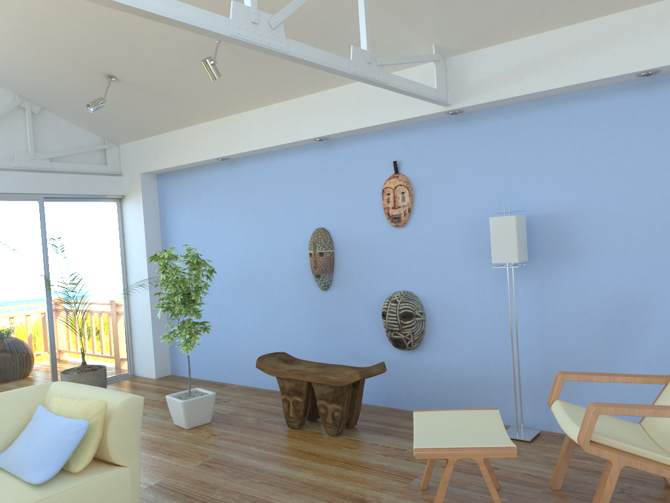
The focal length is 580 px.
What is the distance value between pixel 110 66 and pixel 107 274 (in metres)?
2.41

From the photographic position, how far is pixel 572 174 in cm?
369

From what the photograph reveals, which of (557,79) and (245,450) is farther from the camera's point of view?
(245,450)

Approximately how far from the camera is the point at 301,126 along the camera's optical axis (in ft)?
15.6

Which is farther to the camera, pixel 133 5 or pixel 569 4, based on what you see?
pixel 569 4

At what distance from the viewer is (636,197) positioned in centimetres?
347

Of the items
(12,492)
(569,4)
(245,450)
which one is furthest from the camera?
(245,450)

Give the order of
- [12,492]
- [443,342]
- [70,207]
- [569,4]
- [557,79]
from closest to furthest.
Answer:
[12,492] → [569,4] → [557,79] → [443,342] → [70,207]

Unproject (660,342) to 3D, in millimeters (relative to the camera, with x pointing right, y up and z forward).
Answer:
(1929, -537, 3438)

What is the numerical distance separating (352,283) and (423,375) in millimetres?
929

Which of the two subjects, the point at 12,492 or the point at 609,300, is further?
the point at 609,300

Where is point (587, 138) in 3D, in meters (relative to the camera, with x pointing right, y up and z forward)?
(1.58, 0.70, 3.62)

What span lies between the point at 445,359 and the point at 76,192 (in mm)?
4059

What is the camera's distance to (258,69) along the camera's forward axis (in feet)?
14.6

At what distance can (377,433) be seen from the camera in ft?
13.3

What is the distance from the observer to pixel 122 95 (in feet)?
17.1

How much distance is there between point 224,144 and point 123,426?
3.07m

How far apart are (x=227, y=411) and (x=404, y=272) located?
6.19ft

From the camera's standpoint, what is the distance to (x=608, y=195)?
3.56 meters

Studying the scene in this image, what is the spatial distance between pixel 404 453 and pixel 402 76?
2579 millimetres

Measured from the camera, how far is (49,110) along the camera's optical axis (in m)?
5.79

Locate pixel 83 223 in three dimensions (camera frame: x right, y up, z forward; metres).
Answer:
(-2.64, 0.29, 6.09)

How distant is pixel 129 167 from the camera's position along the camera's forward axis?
628 cm
